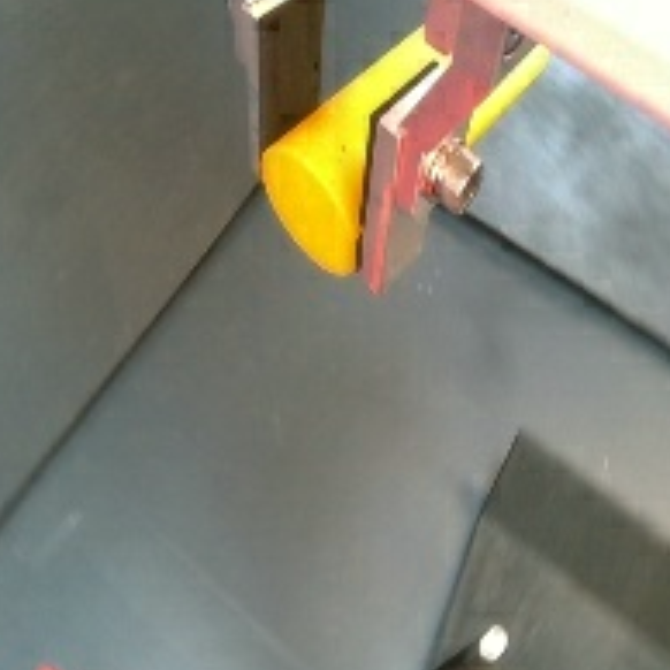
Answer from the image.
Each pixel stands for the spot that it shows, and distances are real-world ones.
Calculate the distance from the point at 588,136 to the point at 29,119.
=> Roughly 34.0 cm.
Calculate the distance from the point at 91,91 to the point at 581,640.
=> Roughly 33.8 cm.
Calculate the distance from the point at 374,136 to the point at 440,381.
=> Roughly 22.8 cm.
How far does the point at 374,136 lie from the point of view of this shot?
=> Roughly 12.6 cm.
Work out how far the point at 91,91 is from the camera's viewpoint.
=> Roughly 29.0 cm.
Let me know the depth of the point at 29,119.
=> Roughly 26.7 cm.
which of the point at 588,136 and the point at 581,640 does the camera see from farther away
=> The point at 588,136.
